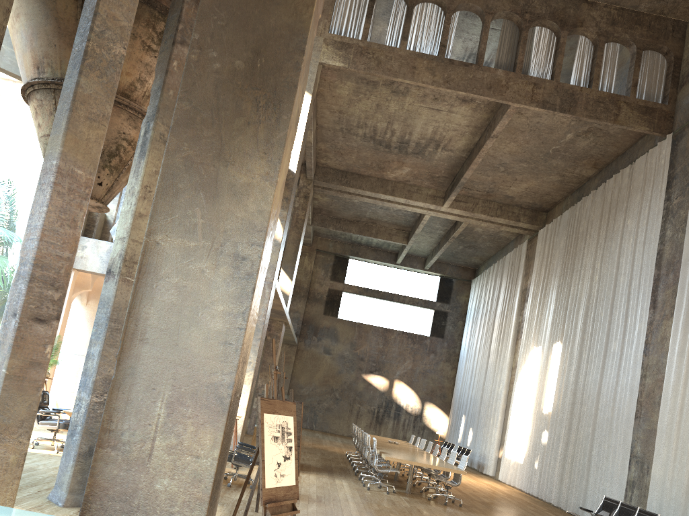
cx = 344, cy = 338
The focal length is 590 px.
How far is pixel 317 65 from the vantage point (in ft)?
42.3

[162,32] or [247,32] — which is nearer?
[247,32]

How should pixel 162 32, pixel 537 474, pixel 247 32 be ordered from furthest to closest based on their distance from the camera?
pixel 537 474
pixel 162 32
pixel 247 32

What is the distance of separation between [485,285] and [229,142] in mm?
22013

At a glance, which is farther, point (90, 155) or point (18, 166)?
point (18, 166)

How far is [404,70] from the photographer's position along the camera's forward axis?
12987 millimetres

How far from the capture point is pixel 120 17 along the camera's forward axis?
499 cm

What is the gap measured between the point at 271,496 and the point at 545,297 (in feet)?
50.1

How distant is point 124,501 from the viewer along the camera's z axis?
5.21m

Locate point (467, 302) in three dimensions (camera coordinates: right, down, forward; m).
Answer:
(6.20, -1.80, 29.71)

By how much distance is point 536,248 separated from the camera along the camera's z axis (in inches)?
800

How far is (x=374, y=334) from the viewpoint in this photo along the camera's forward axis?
29321mm

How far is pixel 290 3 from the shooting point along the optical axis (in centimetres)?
574

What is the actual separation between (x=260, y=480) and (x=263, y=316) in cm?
737

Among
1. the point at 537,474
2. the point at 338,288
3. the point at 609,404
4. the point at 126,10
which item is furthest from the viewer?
the point at 338,288

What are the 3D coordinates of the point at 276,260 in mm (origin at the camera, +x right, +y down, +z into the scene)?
(-1436, -1632, 12436)

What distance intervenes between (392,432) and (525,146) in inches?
644

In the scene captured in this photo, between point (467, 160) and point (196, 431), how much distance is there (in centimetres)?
1432

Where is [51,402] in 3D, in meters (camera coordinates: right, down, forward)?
(-22.05, 4.89, 44.50)

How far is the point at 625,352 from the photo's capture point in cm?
1294

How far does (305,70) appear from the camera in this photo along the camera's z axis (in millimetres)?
5995

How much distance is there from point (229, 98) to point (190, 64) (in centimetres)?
49

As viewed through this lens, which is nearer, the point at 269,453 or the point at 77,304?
the point at 269,453
